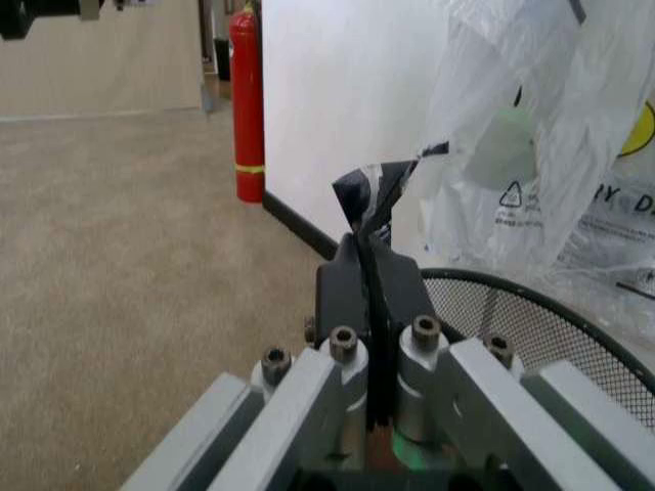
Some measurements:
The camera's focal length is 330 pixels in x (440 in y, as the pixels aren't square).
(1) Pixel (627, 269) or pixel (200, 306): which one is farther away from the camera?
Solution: pixel (200, 306)
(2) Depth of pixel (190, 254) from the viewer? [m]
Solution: 0.851 m
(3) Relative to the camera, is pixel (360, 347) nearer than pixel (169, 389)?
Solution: yes
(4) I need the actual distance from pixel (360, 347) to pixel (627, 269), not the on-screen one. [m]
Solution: 0.431 m
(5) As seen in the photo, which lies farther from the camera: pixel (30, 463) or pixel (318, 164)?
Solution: pixel (318, 164)
